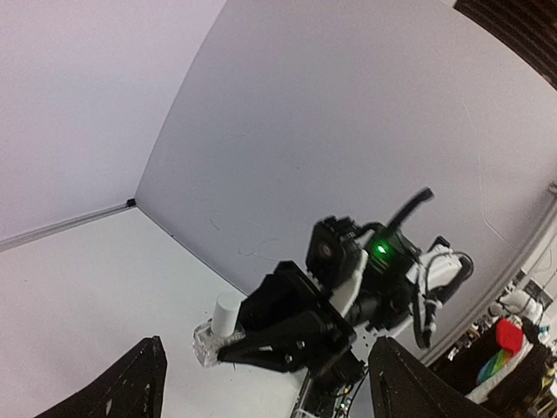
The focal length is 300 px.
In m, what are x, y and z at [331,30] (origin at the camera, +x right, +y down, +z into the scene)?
(0.152, -0.438, 0.652)

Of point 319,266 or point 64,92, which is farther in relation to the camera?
point 64,92

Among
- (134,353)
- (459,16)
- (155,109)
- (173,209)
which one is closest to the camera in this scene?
(134,353)

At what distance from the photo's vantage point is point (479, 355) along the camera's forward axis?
1.109 meters

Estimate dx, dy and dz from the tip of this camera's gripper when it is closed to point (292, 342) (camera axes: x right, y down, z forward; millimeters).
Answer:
(16, 55, 118)

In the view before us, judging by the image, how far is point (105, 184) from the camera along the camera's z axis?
0.767 meters

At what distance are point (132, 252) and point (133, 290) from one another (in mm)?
134

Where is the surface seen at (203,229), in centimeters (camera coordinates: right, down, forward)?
(-20.3, 7.7, 87.0)

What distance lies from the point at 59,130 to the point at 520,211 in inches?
43.74

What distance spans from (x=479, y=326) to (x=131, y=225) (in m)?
1.994

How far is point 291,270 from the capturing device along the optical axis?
27.2cm

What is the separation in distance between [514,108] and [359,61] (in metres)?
0.415

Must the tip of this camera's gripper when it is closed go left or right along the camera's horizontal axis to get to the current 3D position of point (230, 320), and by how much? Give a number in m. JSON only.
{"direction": "left", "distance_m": 0.027}

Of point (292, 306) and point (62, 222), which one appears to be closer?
point (292, 306)

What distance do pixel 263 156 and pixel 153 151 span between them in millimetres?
378

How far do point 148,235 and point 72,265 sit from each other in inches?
10.85

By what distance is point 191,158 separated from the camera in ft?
2.769

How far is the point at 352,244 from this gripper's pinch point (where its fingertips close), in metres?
0.120

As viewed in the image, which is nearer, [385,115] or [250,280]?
[385,115]

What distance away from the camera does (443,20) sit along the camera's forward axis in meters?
0.551

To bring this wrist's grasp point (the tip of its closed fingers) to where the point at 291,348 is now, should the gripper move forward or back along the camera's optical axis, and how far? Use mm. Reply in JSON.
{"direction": "forward", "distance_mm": 128}

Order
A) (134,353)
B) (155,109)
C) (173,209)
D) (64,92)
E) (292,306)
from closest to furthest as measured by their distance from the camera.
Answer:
1. (134,353)
2. (292,306)
3. (64,92)
4. (155,109)
5. (173,209)

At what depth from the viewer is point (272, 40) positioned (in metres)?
0.706

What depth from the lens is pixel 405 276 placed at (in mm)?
272

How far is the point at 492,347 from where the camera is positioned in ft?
3.451

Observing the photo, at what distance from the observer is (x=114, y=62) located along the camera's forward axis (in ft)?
1.799

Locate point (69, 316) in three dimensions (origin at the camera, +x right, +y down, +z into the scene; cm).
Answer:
(-39.7, 22.2, 46.1)
